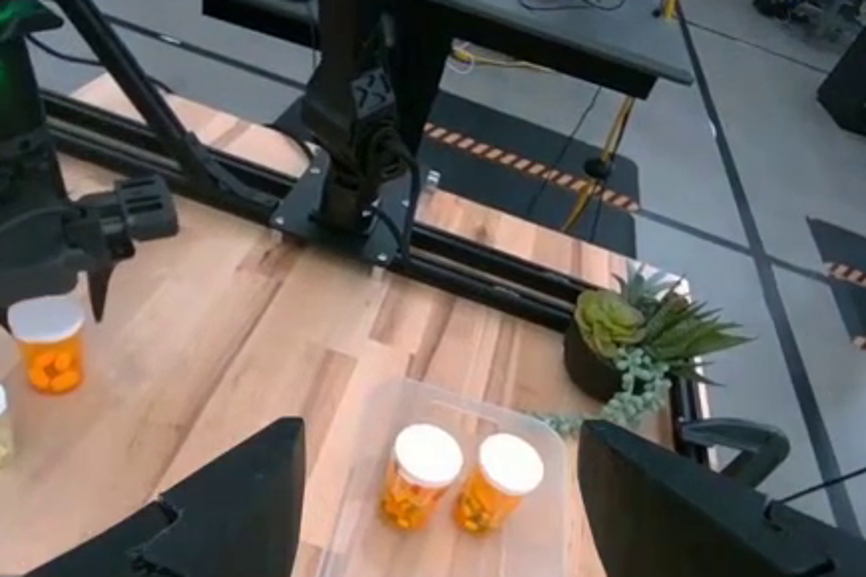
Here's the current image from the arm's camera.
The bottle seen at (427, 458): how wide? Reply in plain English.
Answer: From the image, the width of the bottle seen at (427, 458) is estimated at 1.7 inches.
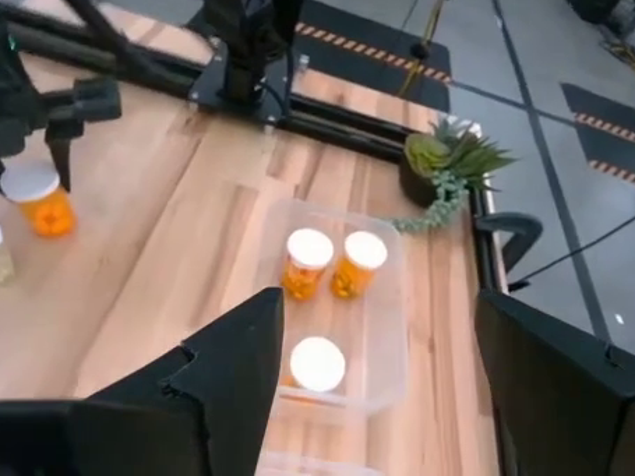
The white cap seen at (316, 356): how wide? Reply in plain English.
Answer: From the image, the width of the white cap seen at (316, 356) is estimated at 1.8 inches.
